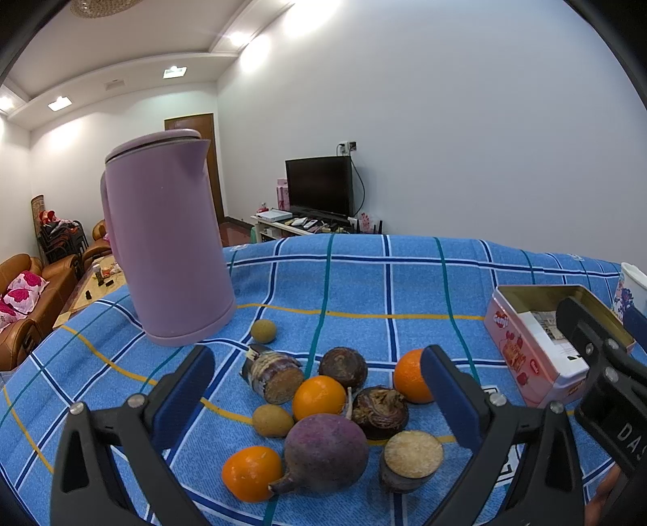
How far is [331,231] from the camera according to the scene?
164.4cm

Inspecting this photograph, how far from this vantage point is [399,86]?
45.38 inches

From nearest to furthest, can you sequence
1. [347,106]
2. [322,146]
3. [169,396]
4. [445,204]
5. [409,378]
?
[169,396] < [409,378] < [445,204] < [347,106] < [322,146]

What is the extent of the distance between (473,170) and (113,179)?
1.440 m

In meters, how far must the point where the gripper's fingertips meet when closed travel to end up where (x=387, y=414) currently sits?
0.076

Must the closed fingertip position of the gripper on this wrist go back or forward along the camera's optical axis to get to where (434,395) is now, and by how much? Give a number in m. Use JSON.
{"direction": "back", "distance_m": 0.043}

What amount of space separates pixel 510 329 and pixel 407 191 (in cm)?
142.1

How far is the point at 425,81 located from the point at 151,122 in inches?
159.27

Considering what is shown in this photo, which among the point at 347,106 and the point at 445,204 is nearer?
the point at 445,204

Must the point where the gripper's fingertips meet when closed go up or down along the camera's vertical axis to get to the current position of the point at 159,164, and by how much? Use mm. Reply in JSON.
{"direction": "up", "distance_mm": 139}

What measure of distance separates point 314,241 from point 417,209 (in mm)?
1287

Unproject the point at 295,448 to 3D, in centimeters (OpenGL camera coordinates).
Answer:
(-1.1, -9.2, -10.8)

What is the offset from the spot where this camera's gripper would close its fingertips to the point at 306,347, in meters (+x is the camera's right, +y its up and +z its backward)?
(-0.010, -0.035, -0.107)

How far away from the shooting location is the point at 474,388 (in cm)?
6.7

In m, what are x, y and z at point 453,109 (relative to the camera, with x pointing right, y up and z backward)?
(0.756, 0.918, -0.974)

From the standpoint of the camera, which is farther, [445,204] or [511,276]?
[445,204]

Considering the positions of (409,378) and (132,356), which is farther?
(132,356)

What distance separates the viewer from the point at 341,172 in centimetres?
162.1

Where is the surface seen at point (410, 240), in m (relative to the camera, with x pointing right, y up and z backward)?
(0.133, 0.051, -0.333)

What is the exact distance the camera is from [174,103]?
9.493 ft

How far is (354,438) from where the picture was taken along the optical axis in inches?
4.33

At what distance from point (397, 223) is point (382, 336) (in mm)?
1468

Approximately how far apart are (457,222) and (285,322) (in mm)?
1320

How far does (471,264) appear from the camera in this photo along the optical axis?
291 mm

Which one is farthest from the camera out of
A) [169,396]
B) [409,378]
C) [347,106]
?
[347,106]

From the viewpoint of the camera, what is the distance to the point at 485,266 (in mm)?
286

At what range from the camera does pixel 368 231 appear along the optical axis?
1.542 metres
